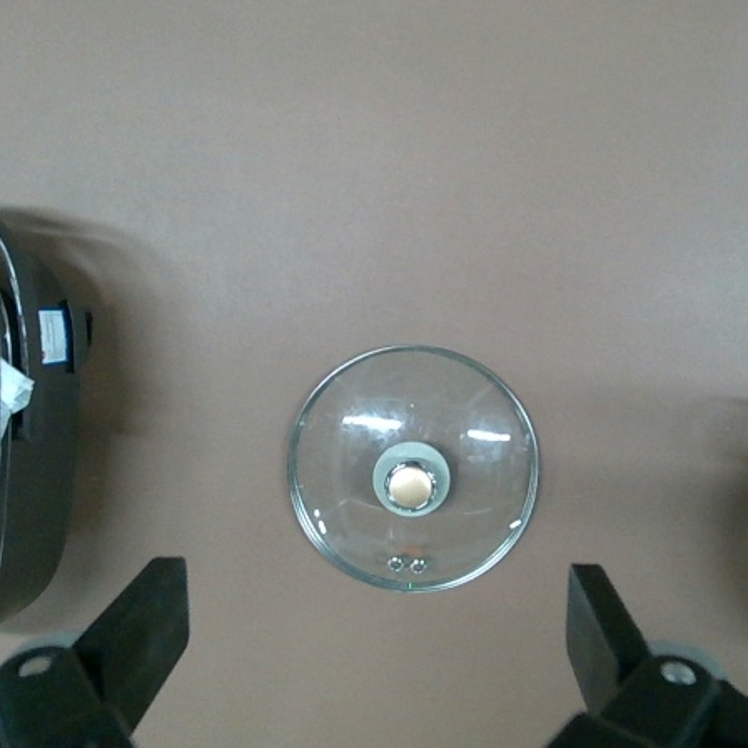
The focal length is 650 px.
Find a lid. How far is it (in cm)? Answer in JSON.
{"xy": [411, 454], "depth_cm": 58.9}
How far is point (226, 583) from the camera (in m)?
0.64
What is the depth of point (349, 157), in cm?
60.8
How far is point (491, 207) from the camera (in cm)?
60.8
